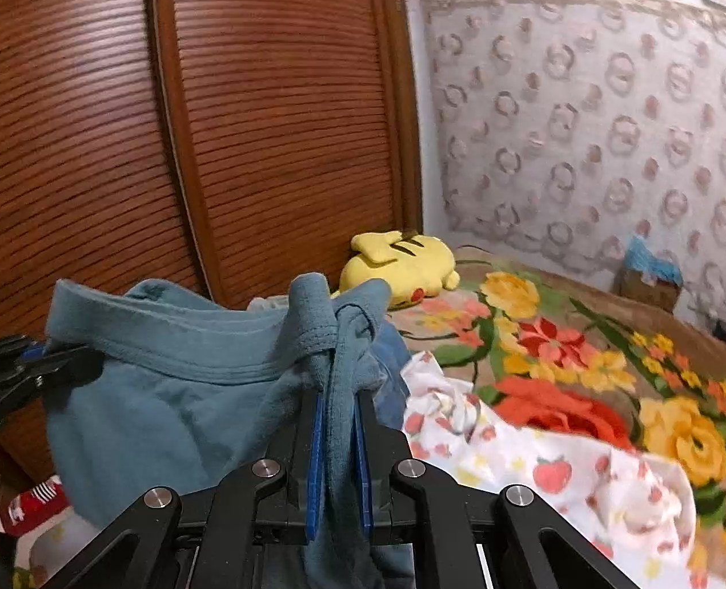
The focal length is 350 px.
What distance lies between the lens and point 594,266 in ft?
5.155

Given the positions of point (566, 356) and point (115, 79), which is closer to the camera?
point (115, 79)

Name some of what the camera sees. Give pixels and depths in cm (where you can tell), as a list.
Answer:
- yellow plush toy [402,264]: 100.7 cm
- floral blanket [597,367]: 77.4 cm
- brown slatted wardrobe [111,121]: 51.6 cm
- pants [168,407]: 15.3 cm
- white strawberry-print sheet [568,470]

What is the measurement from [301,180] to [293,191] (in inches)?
1.53

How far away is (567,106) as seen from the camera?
53.41 inches

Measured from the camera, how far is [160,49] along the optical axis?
510mm

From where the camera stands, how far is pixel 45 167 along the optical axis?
1.441 feet

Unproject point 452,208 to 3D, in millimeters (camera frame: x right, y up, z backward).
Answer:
(546, 521, -2074)

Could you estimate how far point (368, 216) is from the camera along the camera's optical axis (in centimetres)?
112.4

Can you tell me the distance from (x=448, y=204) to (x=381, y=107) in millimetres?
1166

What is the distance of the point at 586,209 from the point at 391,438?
1.866 metres

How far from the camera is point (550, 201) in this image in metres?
1.634

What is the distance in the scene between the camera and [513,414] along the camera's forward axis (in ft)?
2.229

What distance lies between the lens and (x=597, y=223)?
4.893 ft

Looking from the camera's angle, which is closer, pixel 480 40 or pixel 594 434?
pixel 594 434

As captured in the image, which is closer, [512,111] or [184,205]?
[184,205]

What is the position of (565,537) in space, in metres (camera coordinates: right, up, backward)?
(0.045, -0.051, -0.054)

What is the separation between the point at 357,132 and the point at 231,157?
0.419 metres
